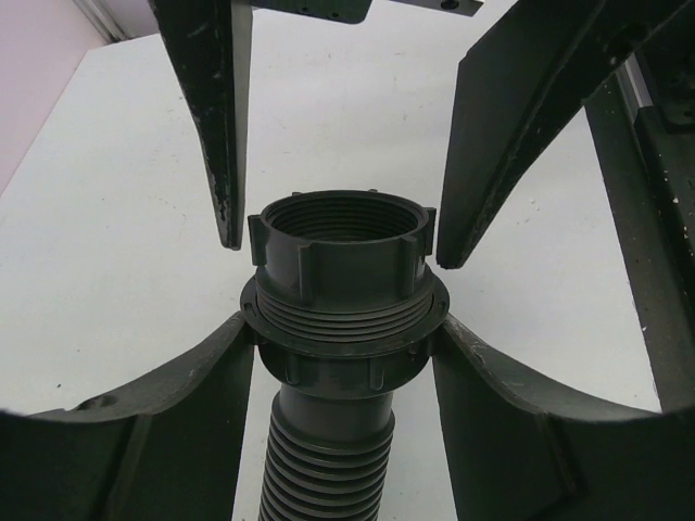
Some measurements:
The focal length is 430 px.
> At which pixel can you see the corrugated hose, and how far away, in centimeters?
(326, 467), 13.5cm
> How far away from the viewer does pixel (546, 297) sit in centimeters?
~30.7cm
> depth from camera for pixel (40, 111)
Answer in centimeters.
~61.3cm
